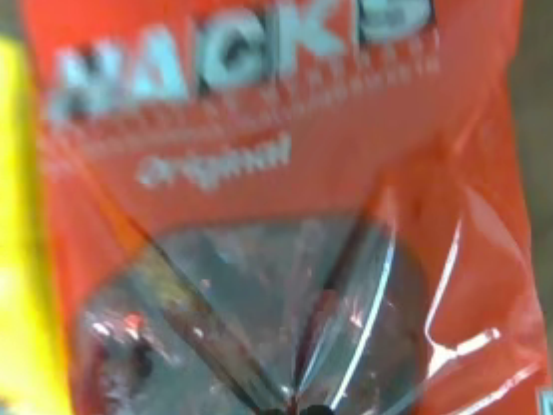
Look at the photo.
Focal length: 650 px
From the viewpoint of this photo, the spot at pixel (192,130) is 6.0in away.
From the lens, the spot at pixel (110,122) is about 6.0in away.
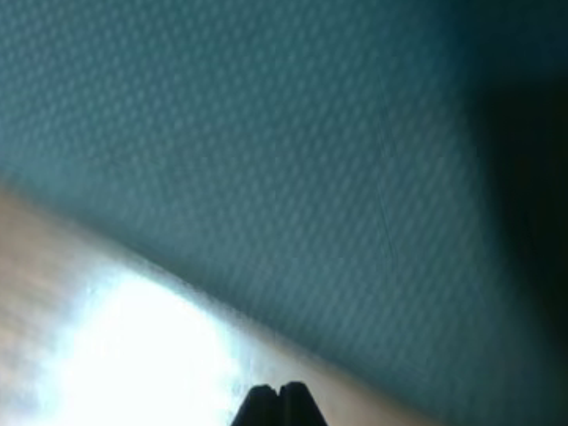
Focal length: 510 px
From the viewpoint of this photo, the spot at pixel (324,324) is 4.9in away.
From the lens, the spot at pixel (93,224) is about 5.2in away.
